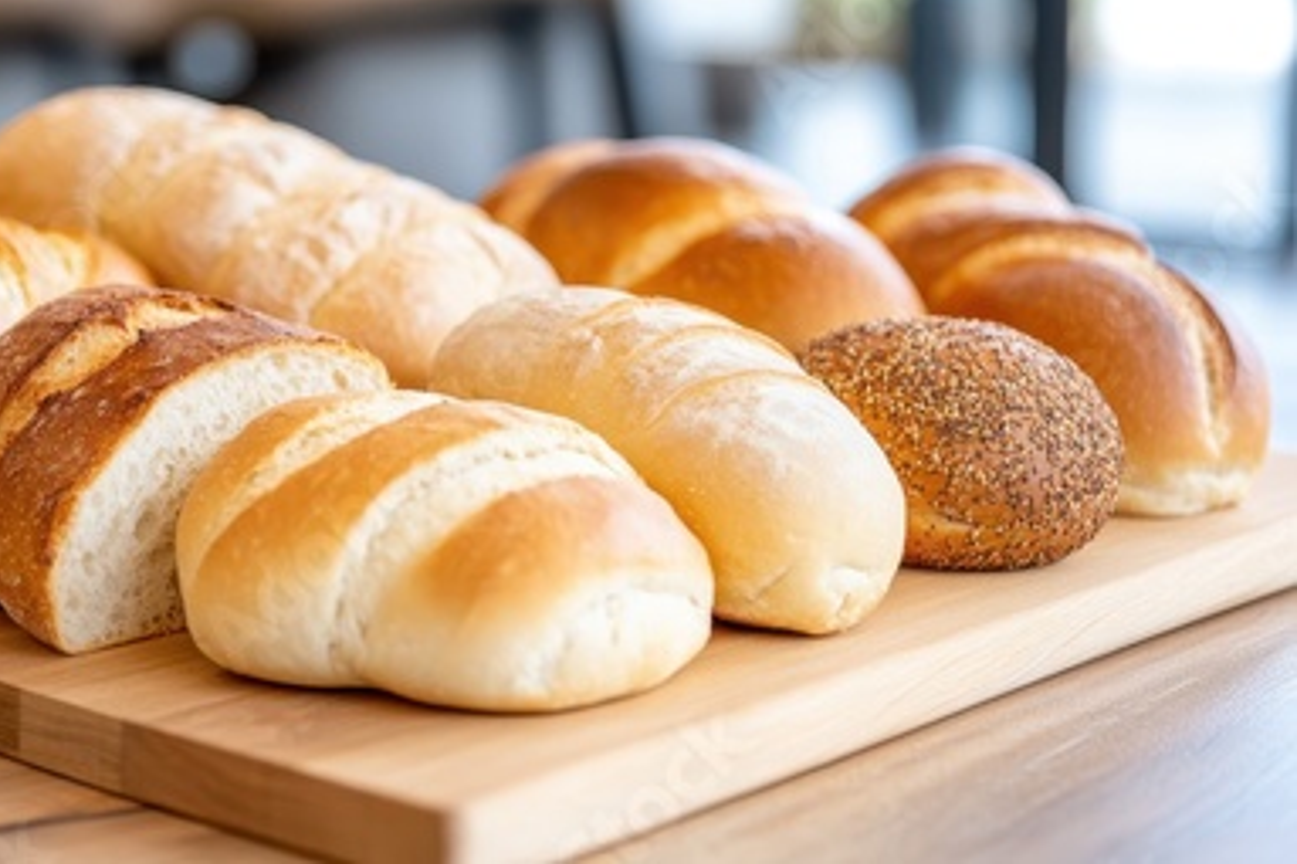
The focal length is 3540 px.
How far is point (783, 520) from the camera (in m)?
1.02
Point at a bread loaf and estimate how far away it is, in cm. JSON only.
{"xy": [255, 218], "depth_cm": 124.2}
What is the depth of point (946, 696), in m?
1.02
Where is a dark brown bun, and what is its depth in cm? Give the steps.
Location: (980, 438)
Endpoints: (838, 330), (1098, 530)
Apparent span = √((1098 - 838)² + (530 - 330)²) = 328 px
Actual span ≈ 10.2 cm
Distance = focal length · actual span / apparent span = 3540 · 10.2 / 328 = 110.1 cm
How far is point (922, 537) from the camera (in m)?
1.09
